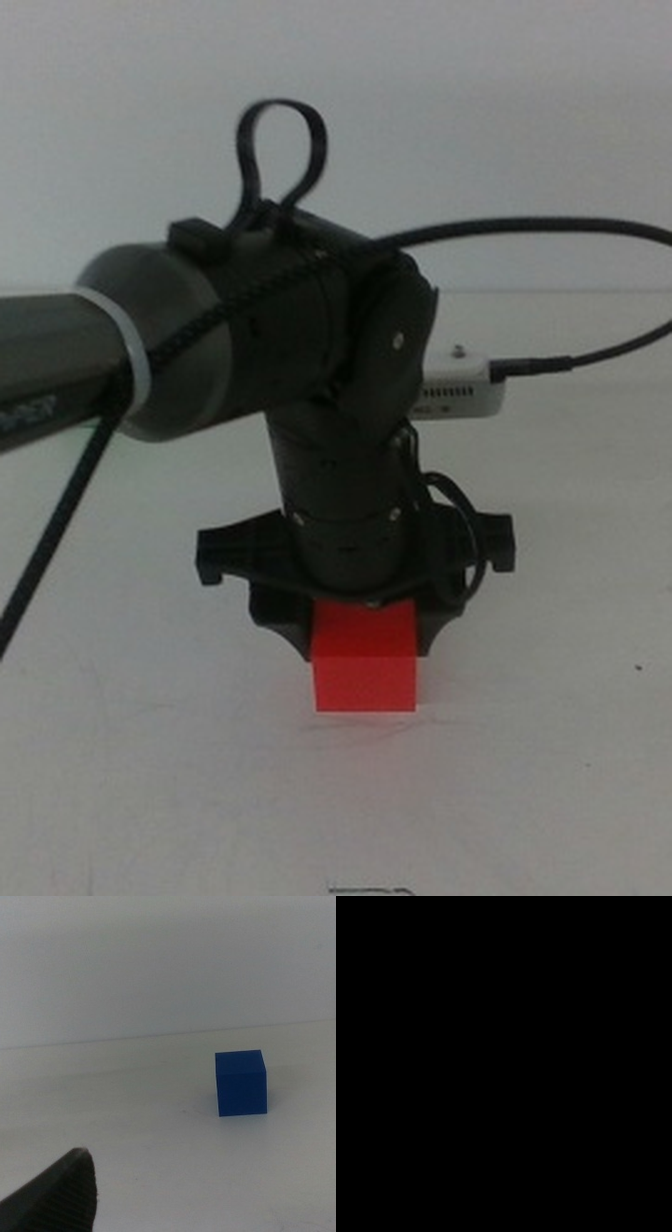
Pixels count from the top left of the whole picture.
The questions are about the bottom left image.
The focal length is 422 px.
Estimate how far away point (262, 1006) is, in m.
0.657
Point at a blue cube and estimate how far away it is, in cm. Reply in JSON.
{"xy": [240, 1084], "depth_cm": 43.2}
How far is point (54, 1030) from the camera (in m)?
0.663
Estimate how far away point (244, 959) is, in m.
0.622
